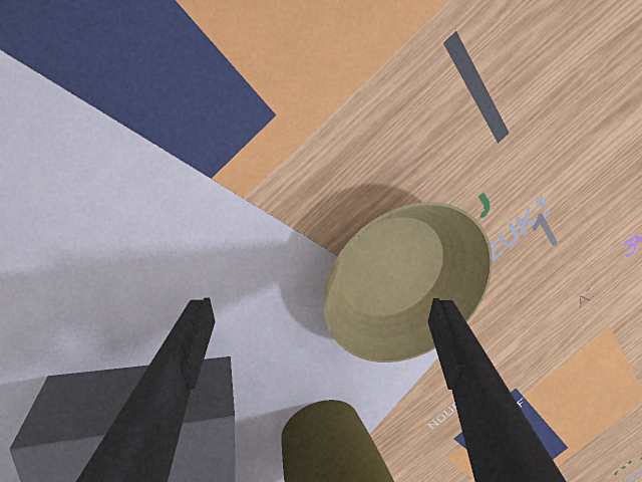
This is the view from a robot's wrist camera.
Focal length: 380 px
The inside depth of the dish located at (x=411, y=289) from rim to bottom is 2 cm.
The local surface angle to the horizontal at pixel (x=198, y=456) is 0 degrees.
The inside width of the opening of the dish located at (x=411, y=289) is 9 cm.
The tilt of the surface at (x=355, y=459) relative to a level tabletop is 87 degrees.
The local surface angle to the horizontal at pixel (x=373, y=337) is 56 degrees.
